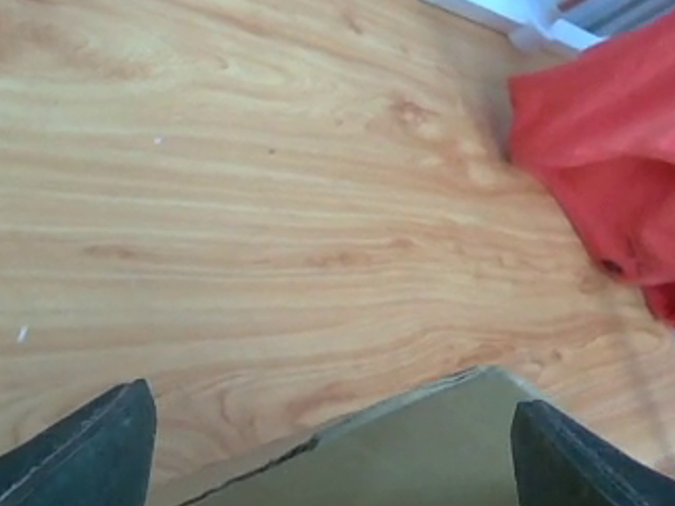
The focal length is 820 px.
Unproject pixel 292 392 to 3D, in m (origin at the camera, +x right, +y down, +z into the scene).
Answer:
(-0.022, 0.068, 0.390)

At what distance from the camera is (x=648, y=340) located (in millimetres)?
745

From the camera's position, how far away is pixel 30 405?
0.956 ft

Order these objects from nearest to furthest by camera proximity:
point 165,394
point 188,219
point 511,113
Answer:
point 165,394 → point 188,219 → point 511,113

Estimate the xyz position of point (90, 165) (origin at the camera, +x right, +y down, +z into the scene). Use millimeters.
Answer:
(-107, -37, 354)

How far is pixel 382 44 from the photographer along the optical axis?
0.584 m

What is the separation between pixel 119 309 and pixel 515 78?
0.400 metres

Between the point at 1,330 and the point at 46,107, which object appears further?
the point at 46,107

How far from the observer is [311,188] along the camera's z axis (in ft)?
1.513

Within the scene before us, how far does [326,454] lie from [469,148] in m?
0.431

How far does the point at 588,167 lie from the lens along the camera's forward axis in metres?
0.667

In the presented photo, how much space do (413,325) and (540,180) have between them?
266mm

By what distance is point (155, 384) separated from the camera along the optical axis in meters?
0.334

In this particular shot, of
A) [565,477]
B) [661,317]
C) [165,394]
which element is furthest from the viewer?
[661,317]

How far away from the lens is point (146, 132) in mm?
385

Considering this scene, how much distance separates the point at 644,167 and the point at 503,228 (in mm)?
131

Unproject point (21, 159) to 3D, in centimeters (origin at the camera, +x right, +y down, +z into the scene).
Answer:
(-12.7, -3.8, 33.0)

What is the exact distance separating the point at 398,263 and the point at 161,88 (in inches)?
6.98

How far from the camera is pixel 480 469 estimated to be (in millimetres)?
228

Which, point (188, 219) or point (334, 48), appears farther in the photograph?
point (334, 48)

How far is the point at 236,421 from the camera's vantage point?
358 mm

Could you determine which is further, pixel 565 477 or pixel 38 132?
pixel 38 132

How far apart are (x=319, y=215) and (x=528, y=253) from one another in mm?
235
